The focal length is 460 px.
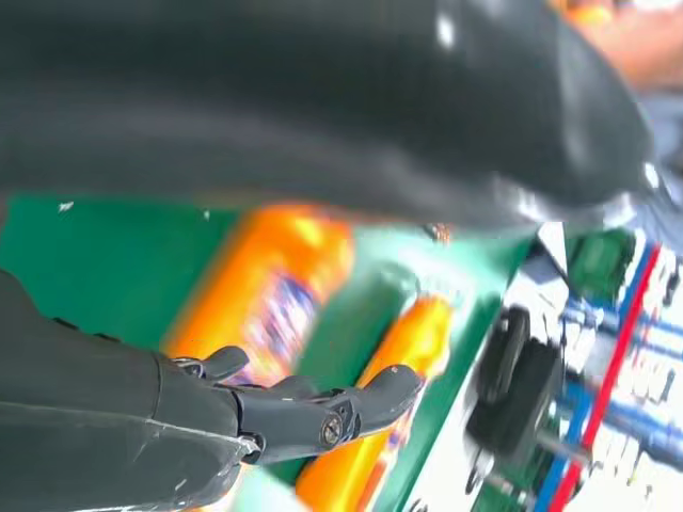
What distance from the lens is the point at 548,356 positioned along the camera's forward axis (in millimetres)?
907

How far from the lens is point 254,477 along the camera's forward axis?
42.2 centimetres

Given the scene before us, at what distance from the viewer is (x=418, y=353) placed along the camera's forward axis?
0.51 meters

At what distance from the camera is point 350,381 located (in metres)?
0.51

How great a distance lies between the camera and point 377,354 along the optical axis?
0.53 meters
